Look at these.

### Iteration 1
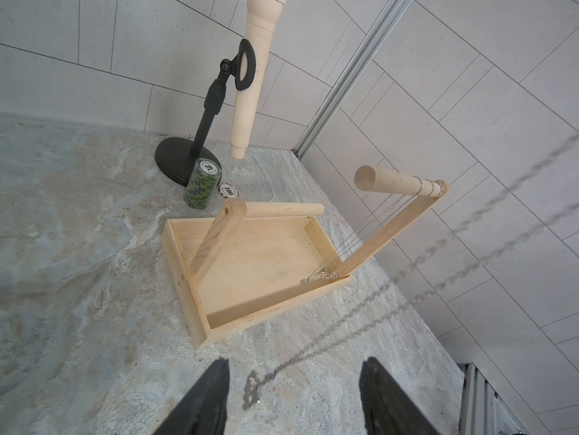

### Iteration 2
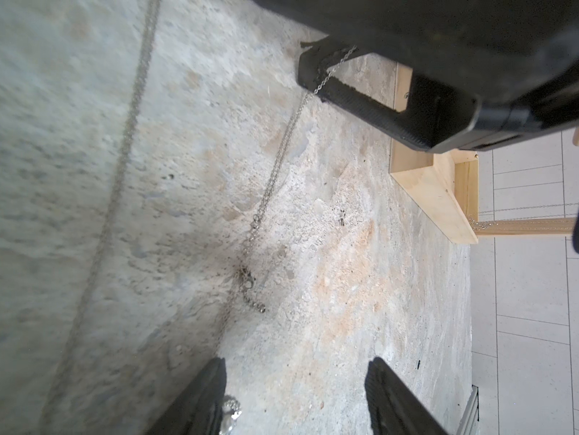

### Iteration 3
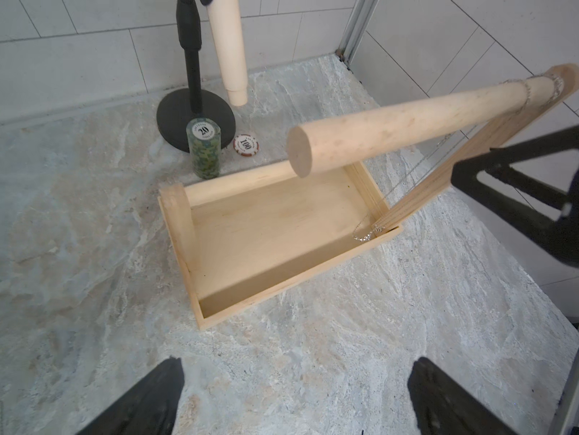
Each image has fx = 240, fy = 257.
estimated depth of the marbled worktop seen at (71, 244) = 27 cm.
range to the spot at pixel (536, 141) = 15 cm.
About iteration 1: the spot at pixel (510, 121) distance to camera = 50 cm.
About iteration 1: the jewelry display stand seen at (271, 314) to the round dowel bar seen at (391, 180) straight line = 23 cm.
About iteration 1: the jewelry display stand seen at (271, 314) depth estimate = 33 cm.
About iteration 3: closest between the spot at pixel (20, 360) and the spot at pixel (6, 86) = The spot at pixel (20, 360).
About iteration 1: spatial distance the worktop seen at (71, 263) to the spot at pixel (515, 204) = 75 cm.
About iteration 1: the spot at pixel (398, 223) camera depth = 36 cm.
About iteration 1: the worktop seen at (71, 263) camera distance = 26 cm.
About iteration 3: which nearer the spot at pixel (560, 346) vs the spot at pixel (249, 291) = The spot at pixel (249, 291).
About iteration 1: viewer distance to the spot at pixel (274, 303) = 36 cm.
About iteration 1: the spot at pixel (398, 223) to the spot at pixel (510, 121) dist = 37 cm.
